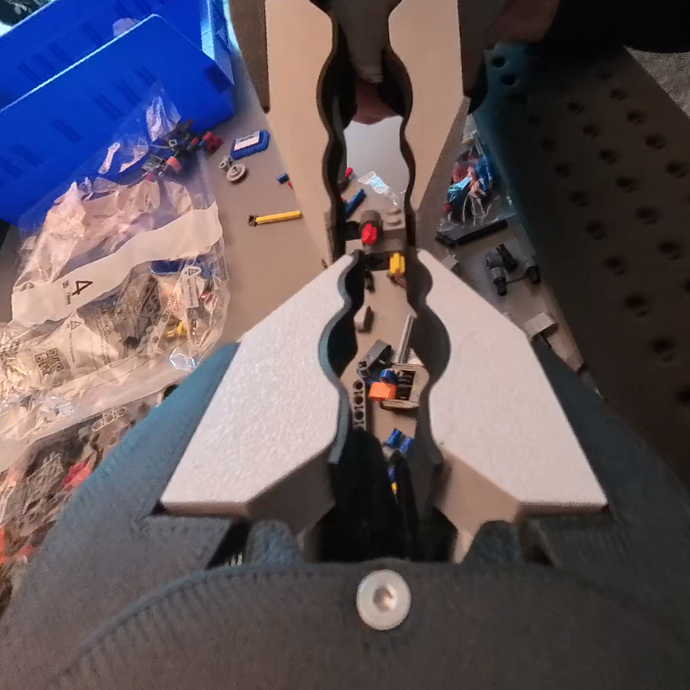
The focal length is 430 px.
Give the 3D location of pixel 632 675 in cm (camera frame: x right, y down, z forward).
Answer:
(2.9, 3.3, 4.5)

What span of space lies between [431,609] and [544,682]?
0.041 feet

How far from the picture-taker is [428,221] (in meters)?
0.151

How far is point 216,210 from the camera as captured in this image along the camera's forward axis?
34.6 centimetres

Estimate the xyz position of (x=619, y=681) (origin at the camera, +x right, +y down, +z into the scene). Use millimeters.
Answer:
(28, 33, 44)

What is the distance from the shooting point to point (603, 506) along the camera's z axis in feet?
0.203

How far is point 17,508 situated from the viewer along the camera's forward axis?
0.292 meters

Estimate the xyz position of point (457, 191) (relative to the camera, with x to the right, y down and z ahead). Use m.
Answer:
(0.072, -0.098, 0.254)

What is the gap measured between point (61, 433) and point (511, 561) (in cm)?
32.9

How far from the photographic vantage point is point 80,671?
0.051 m

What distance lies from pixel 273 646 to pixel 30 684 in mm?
26

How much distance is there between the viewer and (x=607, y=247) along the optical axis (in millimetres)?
186

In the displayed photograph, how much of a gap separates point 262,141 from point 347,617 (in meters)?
0.387

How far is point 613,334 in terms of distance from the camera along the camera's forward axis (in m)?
0.173

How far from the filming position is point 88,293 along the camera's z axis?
0.360 metres

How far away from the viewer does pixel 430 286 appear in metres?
0.111
